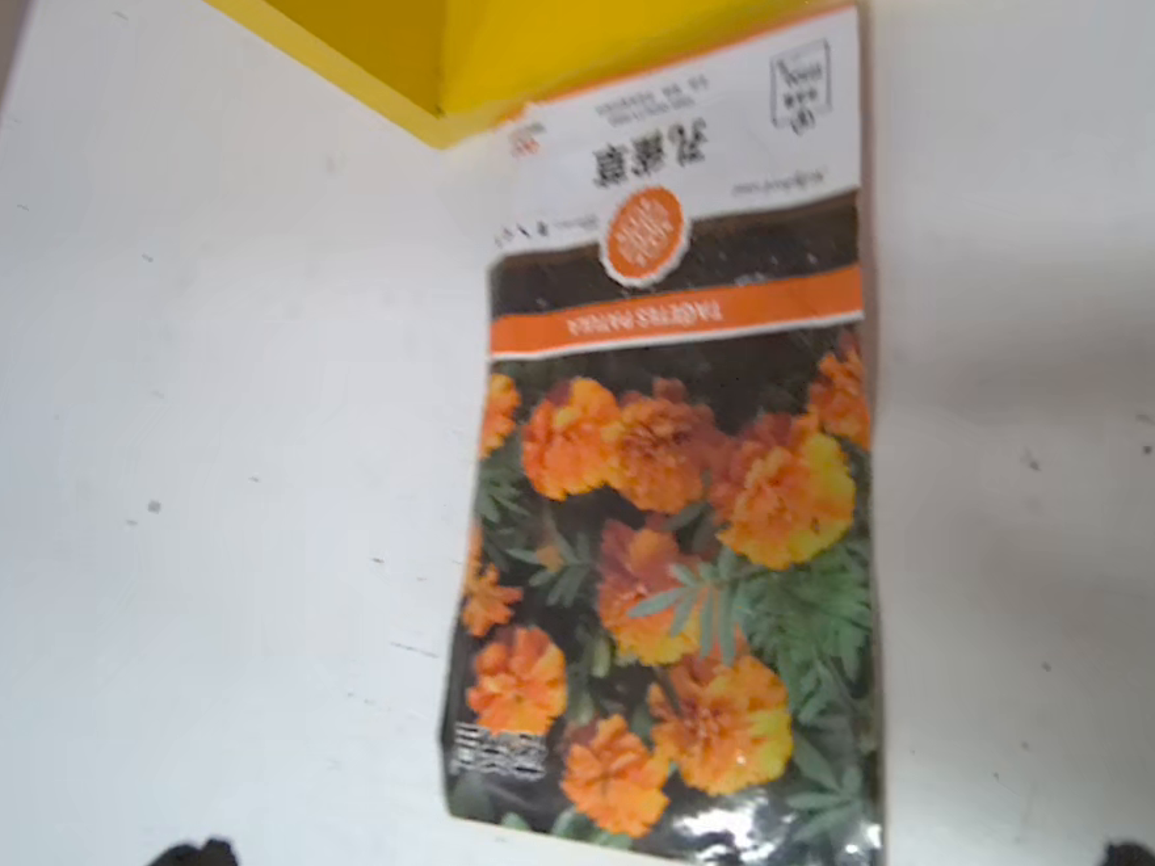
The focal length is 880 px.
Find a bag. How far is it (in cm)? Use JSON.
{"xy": [663, 637], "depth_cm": 19.3}
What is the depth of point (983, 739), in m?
0.159
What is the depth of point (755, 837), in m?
0.174
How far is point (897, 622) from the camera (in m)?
0.172
